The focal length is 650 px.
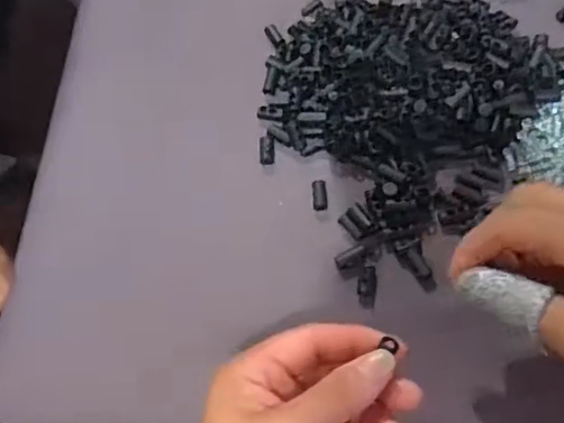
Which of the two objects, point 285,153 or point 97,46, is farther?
point 97,46

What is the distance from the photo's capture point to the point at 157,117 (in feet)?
1.537

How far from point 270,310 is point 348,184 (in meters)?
0.093

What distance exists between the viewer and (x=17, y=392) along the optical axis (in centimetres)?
38.2

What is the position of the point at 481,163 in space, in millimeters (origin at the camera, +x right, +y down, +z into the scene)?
(124, -30, 406)

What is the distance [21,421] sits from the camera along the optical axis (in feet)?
1.244

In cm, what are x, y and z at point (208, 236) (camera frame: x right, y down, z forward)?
(-4.7, 1.6, 41.5)

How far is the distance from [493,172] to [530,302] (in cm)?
13.8

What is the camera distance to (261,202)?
41.7 cm

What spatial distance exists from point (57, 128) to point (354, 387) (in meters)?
0.292

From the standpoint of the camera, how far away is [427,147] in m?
0.410

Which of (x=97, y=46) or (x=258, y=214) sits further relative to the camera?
(x=97, y=46)

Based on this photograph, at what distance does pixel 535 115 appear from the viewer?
0.401 m

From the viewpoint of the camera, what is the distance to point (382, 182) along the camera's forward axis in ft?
1.309

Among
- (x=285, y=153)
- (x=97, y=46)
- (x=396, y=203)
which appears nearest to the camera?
(x=396, y=203)

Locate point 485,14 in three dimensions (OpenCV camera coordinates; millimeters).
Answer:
(143, -139, 457)

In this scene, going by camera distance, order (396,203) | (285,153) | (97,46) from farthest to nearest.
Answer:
(97,46) → (285,153) → (396,203)

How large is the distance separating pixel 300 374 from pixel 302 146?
16.4 centimetres

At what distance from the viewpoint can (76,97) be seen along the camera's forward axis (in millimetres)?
470

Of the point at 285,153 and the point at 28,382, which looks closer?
the point at 28,382

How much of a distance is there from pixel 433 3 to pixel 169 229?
9.62 inches

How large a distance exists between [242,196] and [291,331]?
133 millimetres

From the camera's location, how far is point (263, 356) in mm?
303
